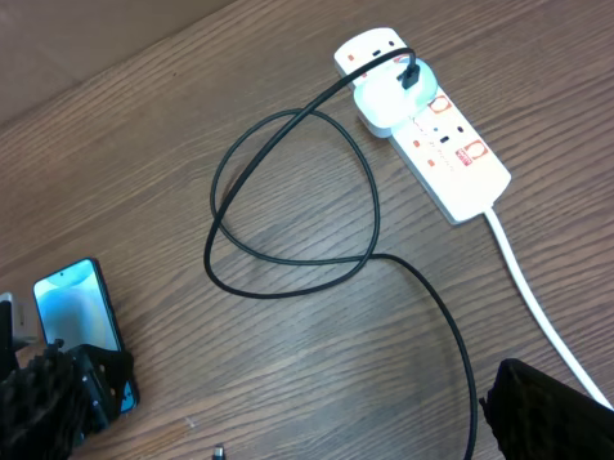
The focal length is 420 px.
the phone at pixel 71,297 lateral side ... left
fingertip plane to the phone at pixel 71,297 (centimetres) ... 27
